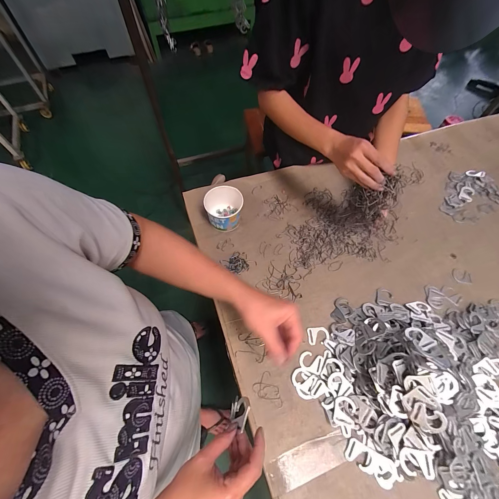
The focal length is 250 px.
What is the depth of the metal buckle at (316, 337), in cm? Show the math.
Endpoints: (307, 336), (329, 336)
True size ~ 4.6 cm
Size in the image = 329 - 307 = 22 px
Distance from the camera = focal length * true size / size in the image = 250 * 4.6 / 22 = 52.3 cm
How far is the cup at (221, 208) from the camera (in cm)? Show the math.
Endpoints: (223, 185), (223, 231)
True size ~ 11.6 cm
Size in the image = 231 - 185 = 46 px
Distance from the camera = focal length * true size / size in the image = 250 * 11.6 / 46 = 63.0 cm
